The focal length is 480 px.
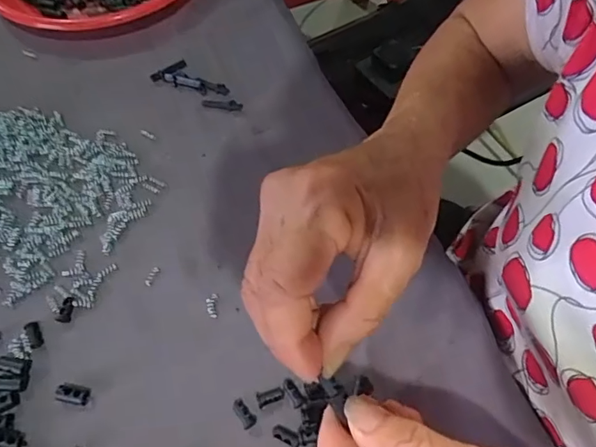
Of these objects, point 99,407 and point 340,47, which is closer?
point 99,407

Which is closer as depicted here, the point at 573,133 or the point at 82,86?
the point at 573,133

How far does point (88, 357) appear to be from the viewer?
0.998 ft

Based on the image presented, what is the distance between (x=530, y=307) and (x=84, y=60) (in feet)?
1.36

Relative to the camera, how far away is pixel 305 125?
1.283ft

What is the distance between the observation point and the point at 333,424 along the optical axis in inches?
7.89

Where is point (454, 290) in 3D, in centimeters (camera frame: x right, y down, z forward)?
(10.5, 4.5, 31.9)

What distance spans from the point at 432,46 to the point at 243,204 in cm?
17.4

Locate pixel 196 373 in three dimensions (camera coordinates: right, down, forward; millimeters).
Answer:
(-64, 94, 301)

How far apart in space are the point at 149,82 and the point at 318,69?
147 millimetres

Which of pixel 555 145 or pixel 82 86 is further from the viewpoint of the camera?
pixel 82 86

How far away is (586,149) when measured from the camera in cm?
22.3

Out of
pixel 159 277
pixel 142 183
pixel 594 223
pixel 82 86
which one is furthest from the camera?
pixel 82 86

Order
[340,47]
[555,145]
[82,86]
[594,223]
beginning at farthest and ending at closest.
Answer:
[340,47] > [82,86] > [555,145] > [594,223]

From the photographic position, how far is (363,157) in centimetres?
19.4

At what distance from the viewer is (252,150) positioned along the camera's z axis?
0.38 meters

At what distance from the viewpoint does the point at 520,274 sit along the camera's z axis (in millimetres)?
252

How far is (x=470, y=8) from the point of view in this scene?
32.6cm

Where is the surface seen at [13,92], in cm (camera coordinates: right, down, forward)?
(-24.3, -11.2, 41.3)

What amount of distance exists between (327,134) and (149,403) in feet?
0.77

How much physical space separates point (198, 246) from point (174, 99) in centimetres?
14.3

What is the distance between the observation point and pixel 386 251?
0.19 metres

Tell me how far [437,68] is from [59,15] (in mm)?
371
